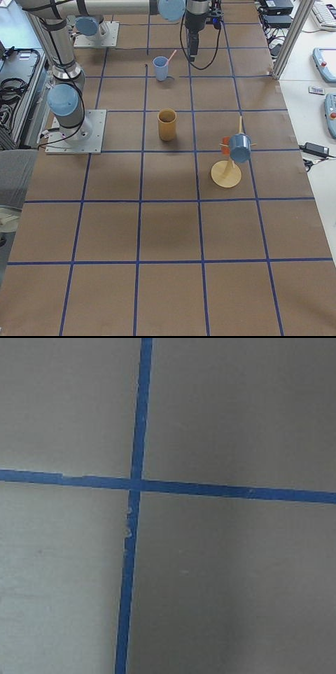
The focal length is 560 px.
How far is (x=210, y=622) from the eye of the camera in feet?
1.67

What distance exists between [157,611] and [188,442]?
0.15 meters

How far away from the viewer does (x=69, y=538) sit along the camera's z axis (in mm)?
485

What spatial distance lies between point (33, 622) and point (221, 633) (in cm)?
16.9

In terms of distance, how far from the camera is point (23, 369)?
18.40 inches

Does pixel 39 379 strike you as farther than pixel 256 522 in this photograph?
No

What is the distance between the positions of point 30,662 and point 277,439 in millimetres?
295

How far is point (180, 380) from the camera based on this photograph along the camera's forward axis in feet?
1.59

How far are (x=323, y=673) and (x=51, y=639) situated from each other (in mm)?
248

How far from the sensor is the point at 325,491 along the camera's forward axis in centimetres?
50.9

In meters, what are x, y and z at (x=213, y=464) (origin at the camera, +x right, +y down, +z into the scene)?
(0.039, -0.036, 0.495)

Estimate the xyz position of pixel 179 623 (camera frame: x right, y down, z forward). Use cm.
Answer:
(1.0, 10.6, 50.5)

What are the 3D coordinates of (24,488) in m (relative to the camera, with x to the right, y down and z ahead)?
(-0.124, -0.015, 0.477)

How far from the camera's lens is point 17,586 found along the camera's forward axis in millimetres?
484

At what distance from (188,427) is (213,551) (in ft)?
0.36

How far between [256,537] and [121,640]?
0.499ft

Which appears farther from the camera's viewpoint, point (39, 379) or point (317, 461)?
point (317, 461)

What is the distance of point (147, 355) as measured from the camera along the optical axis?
0.48 meters

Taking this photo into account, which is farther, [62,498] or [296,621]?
[296,621]

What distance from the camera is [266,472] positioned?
1.645ft

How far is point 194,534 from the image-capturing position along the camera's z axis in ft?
1.64
